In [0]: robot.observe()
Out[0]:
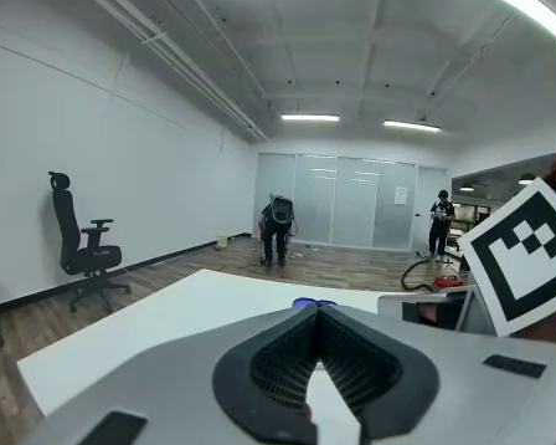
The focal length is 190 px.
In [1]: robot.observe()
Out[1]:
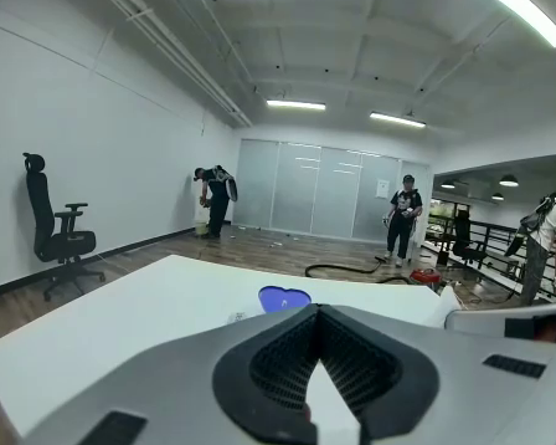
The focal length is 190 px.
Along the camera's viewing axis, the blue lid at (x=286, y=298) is 36 centimetres out.
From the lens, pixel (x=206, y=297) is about 41 centimetres away.
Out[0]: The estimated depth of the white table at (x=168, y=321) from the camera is 36 centimetres.
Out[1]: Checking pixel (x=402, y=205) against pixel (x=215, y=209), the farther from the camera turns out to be pixel (x=215, y=209).
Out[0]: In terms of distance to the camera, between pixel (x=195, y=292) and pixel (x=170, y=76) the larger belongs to pixel (x=170, y=76).
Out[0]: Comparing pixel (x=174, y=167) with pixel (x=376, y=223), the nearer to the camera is pixel (x=174, y=167).
